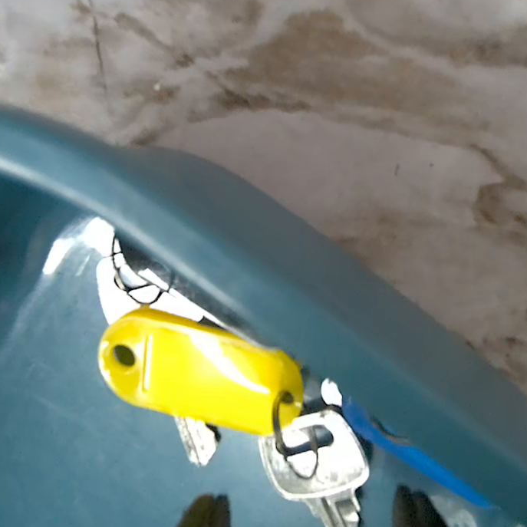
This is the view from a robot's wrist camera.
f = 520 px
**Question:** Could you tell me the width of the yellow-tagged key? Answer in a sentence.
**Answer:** Edge to edge, the yellow-tagged key spans 0.021 meters.

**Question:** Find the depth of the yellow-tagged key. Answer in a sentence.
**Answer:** From where the picture was taken, the yellow-tagged key is about 0.116 meters away.

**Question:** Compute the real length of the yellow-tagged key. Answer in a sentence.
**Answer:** The estimated length of the yellow-tagged key is 0.048 meters.

